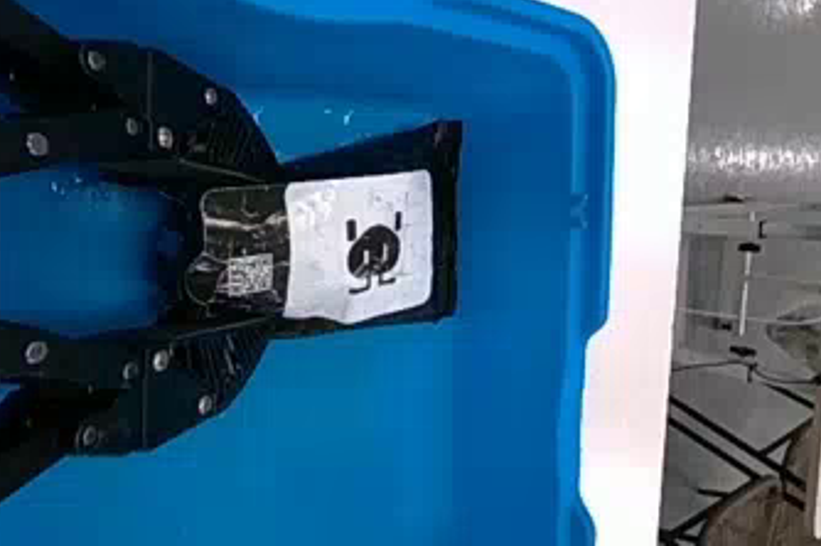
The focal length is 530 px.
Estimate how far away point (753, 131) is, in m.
2.151
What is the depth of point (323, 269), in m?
0.186
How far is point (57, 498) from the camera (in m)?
0.172
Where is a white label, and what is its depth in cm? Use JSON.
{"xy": [360, 220], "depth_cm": 19.5}
